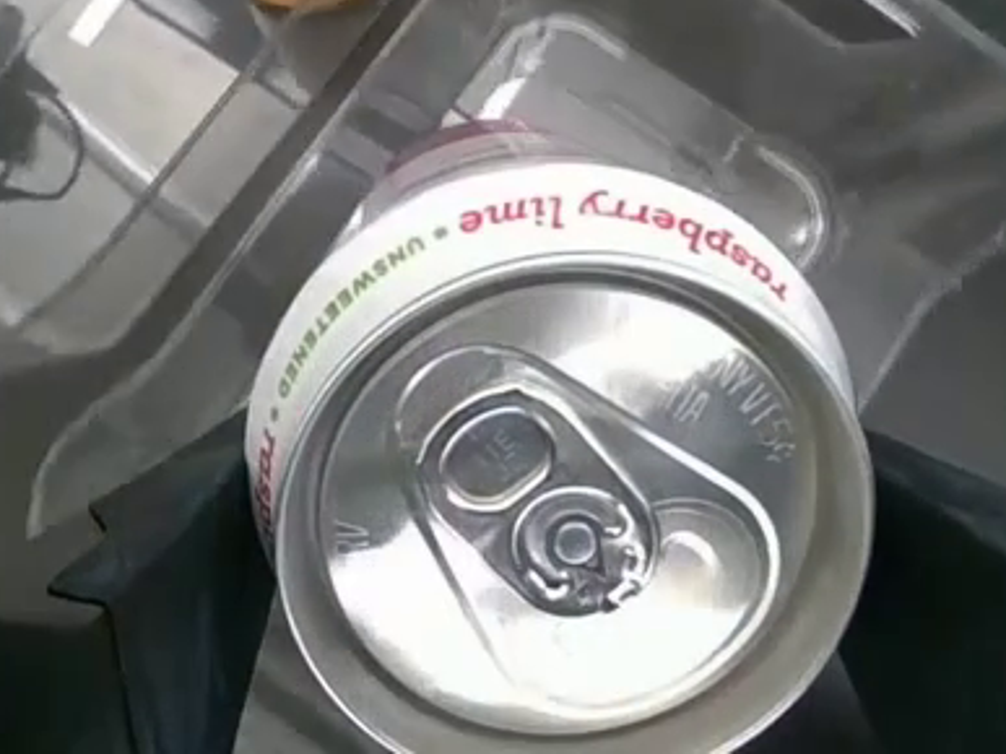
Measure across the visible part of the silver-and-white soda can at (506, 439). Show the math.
Real size: about 6.2 cm
Opposite edges: (248, 439), (861, 439)
Apparent size = 861 - 248 = 613 px
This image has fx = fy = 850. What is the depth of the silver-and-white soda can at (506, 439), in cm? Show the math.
Depth = focal length * real size / apparent size = 850 * 6.2 / 613 = 8.6 cm
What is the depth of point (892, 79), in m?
0.343
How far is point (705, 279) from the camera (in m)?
0.081
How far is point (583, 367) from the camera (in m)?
0.084
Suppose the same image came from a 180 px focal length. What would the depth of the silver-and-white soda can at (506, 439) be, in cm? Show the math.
Depth = focal length * real size / apparent size = 180 * 6.2 / 613 = 1.8 cm
